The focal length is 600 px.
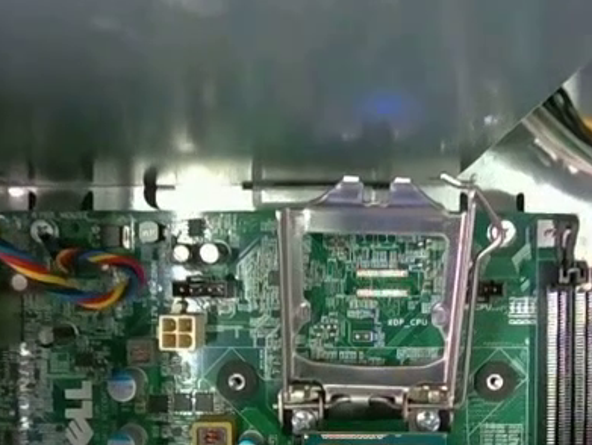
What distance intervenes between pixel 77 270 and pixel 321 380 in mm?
77

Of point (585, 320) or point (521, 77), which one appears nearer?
point (521, 77)

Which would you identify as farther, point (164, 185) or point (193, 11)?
point (164, 185)

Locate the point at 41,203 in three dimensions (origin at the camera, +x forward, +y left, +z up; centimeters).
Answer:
(19.0, 7.7, 0.5)

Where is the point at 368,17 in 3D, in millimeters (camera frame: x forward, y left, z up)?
(66, -8, 22)

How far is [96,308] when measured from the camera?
179 mm

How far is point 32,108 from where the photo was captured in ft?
0.342

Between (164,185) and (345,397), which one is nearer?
(345,397)

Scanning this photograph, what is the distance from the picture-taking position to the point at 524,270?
0.168 m

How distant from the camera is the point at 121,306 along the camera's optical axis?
0.582ft

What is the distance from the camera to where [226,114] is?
0.349 feet

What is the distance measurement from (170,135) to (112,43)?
0.157 ft

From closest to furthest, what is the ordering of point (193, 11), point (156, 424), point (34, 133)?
point (193, 11), point (34, 133), point (156, 424)

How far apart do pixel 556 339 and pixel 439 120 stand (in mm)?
91

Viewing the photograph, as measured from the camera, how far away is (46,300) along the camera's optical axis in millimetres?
179

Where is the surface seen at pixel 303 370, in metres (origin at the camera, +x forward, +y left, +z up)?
(0.164, -0.002, -0.041)

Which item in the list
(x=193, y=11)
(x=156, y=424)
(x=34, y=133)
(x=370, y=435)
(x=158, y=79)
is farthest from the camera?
(x=156, y=424)

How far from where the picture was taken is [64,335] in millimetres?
174

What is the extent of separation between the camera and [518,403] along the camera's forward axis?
0.543 ft

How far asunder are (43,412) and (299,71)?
0.462ft

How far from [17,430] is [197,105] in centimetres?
12.8

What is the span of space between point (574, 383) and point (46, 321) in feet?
0.507

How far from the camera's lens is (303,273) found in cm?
16.9
